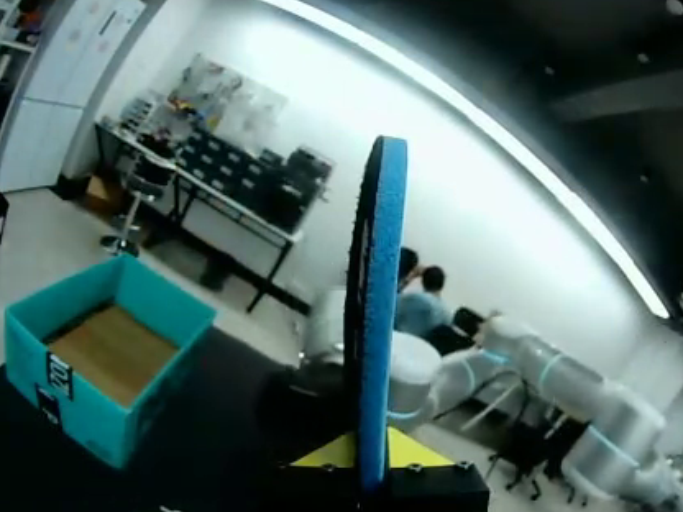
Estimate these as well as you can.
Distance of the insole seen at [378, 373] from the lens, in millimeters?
Maybe 84 millimeters.
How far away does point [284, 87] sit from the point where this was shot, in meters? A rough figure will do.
Point [284, 87] sits about 2.99 meters away.
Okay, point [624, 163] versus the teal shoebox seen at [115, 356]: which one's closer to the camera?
the teal shoebox seen at [115, 356]
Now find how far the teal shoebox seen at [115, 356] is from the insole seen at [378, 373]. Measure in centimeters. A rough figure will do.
It comes to 75 centimeters.
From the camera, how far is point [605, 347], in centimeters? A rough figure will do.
The depth is 341 centimeters.
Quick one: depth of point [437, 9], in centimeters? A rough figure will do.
It's 248 centimeters away.
